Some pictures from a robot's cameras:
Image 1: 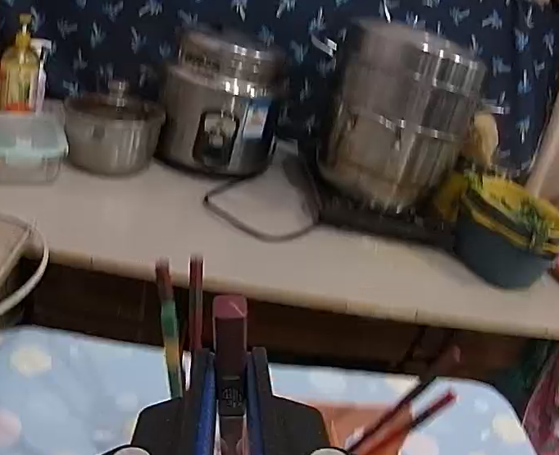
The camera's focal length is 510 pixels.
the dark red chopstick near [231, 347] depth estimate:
11.3 centimeters
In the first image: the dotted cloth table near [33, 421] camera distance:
42.5 centimeters
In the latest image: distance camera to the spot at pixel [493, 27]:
111.7 centimeters
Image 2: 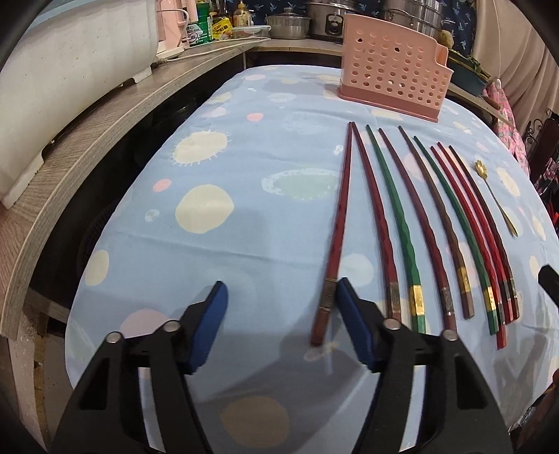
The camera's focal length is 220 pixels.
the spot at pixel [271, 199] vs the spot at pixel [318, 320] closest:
the spot at pixel [318, 320]
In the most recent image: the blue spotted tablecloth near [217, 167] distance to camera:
18.7 centimeters
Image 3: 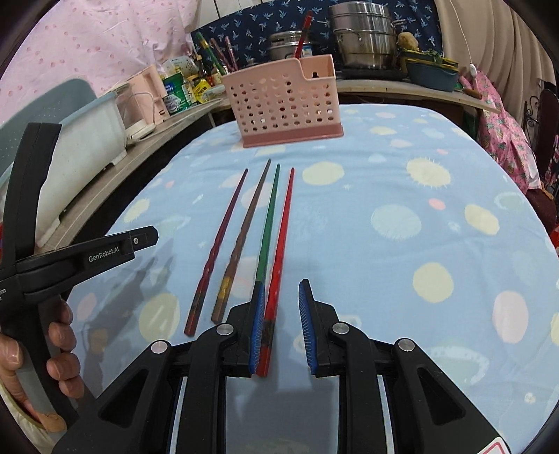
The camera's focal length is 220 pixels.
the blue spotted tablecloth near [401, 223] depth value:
17.7 centimeters
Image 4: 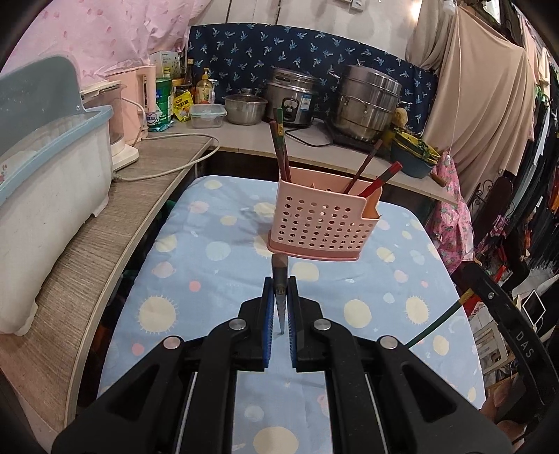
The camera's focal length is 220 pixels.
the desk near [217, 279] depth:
33.1 centimeters
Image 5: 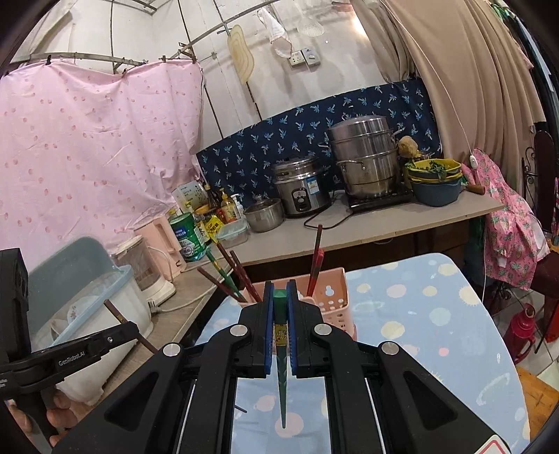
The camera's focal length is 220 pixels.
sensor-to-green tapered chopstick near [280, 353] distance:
10.8 centimeters
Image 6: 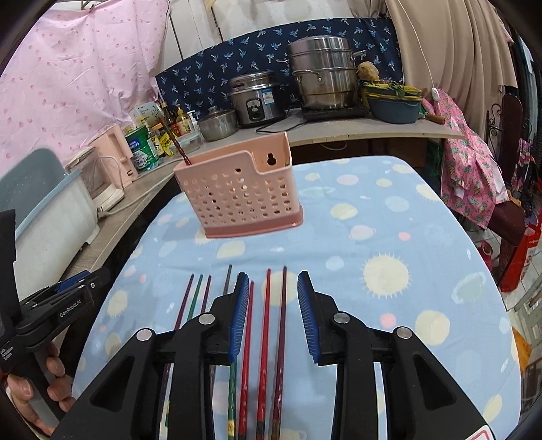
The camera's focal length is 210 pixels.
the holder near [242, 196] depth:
32.1 centimeters
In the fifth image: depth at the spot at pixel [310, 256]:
82.9 centimeters
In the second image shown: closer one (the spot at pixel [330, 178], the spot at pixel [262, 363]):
the spot at pixel [262, 363]
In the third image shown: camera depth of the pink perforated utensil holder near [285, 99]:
29.9 centimeters
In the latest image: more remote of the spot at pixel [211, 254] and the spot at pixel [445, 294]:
the spot at pixel [211, 254]
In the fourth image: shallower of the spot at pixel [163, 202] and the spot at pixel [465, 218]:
the spot at pixel [163, 202]
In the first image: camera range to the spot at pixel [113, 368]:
52.5 centimeters
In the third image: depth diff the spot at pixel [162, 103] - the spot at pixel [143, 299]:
45.1 centimeters
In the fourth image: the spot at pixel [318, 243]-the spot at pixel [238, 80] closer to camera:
the spot at pixel [318, 243]
